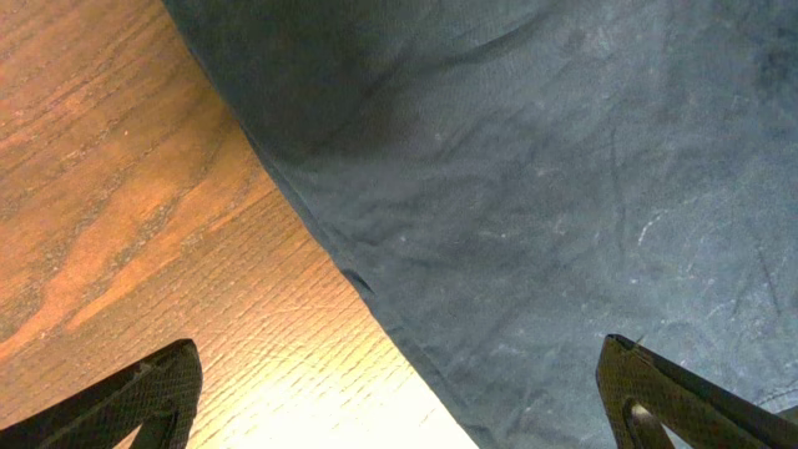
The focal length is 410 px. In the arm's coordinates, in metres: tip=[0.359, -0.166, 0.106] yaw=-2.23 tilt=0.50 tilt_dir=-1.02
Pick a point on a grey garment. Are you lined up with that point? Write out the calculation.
Grey garment: pixel (528, 151)
Where the gripper would land: (354, 300)
Offset right in the picture ≈ 0.088 m
Offset up in the picture ≈ 0.077 m
Picture right, in the arm's axes = (cos(yaw), sin(yaw)) = (cos(-2.23), sin(-2.23)) = (-0.612, -0.790)
Picture up, in the arm's axes = (-sin(yaw), cos(yaw)) = (0.790, -0.612)
Move = offset right × picture right + offset up × picture up = 0.088 × (-0.612, -0.790) + 0.077 × (0.790, -0.612) = (0.007, -0.117) m
New position = tip + move = (0.359, -0.166) + (0.007, -0.117) = (0.366, -0.283) m
Length of the move = √(0.007² + (-0.117)²) = 0.117 m
Lined up (within 0.02 m)? 0.117 ≥ 0.02, so no
